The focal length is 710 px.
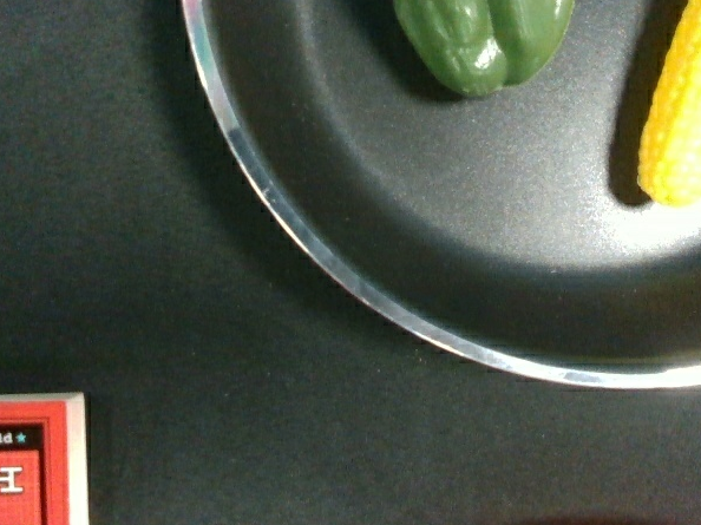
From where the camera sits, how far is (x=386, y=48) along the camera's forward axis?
22.8 cm

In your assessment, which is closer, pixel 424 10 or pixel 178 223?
pixel 424 10

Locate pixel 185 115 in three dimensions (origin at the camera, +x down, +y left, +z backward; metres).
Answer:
(-0.047, 0.053, -0.232)

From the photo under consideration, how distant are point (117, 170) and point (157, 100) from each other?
2.6cm

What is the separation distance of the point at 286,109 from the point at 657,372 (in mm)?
128

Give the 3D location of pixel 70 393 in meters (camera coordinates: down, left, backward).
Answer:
(0.042, 0.089, -0.230)

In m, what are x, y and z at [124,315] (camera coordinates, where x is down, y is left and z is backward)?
(0.017, 0.073, -0.232)

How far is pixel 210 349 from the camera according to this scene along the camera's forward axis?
231mm

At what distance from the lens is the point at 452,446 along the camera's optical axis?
22.9 centimetres

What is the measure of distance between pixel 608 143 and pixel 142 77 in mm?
149

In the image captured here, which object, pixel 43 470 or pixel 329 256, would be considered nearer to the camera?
pixel 329 256

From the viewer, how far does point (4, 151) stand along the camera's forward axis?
0.233 meters

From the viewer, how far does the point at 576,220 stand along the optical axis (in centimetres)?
22.6

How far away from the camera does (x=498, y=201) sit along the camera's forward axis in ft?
0.744

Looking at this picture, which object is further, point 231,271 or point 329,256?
point 231,271

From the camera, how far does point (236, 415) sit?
23.1 cm

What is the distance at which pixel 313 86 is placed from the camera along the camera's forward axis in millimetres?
226

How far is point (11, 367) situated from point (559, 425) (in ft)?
0.578

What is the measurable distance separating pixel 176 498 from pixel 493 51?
16.8 cm

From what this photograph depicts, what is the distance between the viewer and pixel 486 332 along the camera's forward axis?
0.198 metres

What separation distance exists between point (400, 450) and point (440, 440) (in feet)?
0.043
